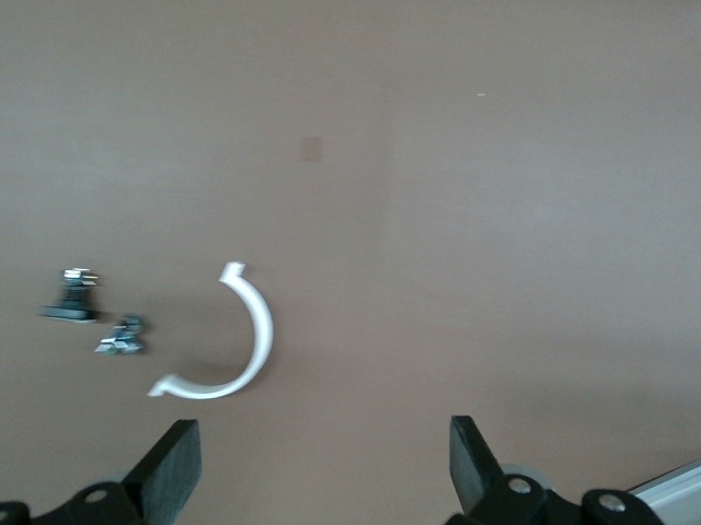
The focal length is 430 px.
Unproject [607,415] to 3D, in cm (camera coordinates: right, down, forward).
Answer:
(31.8, 18.6, 52.8)

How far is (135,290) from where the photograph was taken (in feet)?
1.747

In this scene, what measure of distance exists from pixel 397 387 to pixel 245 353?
0.195 meters

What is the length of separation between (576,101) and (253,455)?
0.594 metres

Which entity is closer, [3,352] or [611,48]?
[611,48]

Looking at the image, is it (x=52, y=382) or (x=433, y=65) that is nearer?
(x=433, y=65)

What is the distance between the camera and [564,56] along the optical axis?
19.62 inches

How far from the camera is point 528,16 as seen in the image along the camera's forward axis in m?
0.496

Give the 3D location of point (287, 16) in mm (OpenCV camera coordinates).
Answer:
(-79, -299, 503)

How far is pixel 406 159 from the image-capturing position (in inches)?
20.17

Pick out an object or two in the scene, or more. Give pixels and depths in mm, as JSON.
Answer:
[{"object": "white curved clip", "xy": [263, 336], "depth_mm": 522}]

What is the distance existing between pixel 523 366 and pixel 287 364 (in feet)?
0.967

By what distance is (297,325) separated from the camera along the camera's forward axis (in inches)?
20.91

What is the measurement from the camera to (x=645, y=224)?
510 millimetres

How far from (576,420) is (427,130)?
1.333ft

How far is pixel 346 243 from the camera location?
0.522 m

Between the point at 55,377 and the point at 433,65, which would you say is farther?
the point at 55,377

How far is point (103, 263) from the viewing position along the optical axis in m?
0.531
